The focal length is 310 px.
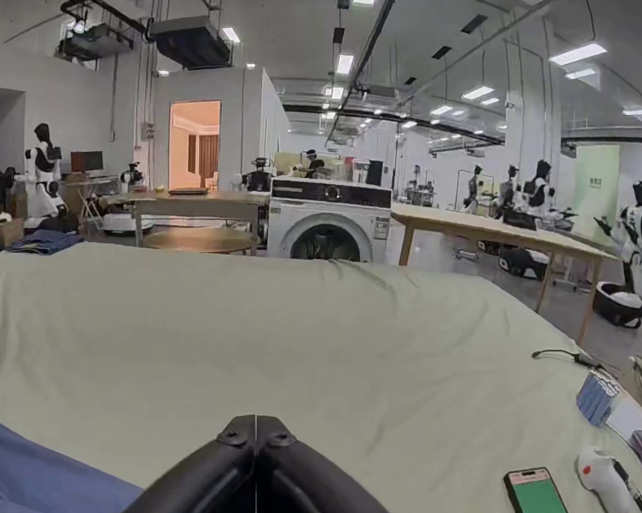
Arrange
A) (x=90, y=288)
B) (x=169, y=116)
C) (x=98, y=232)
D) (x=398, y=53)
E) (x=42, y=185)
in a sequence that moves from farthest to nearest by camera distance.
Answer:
(x=398, y=53) > (x=169, y=116) > (x=98, y=232) > (x=42, y=185) > (x=90, y=288)

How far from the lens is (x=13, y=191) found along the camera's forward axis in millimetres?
2955

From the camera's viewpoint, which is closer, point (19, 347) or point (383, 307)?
point (19, 347)

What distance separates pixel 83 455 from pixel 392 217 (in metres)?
1.479

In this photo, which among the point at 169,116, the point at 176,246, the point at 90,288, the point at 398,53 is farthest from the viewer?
the point at 398,53

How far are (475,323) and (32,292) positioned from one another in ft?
3.675

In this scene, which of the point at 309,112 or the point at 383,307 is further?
the point at 309,112

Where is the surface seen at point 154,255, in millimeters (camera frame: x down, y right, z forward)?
(-10, -576, 980)

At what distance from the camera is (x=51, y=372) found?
0.322 meters

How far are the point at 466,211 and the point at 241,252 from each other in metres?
5.592

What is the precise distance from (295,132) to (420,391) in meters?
8.037

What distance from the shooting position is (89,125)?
4399 millimetres

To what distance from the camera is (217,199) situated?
1.519m

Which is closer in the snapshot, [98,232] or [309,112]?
[98,232]

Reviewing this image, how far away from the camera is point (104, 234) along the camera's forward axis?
136.70 inches

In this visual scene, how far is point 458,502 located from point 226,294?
0.641 m

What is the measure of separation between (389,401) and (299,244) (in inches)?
45.73

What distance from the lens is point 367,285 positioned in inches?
35.36

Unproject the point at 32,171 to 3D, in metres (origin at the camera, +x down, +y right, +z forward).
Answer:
(-1.106, -3.255, 2.465)

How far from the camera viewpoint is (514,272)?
3708mm

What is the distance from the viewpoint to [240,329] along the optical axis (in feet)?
1.866

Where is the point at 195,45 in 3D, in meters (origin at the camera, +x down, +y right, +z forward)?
(-3.768, -1.961, 4.382)

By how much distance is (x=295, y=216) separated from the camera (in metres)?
1.468
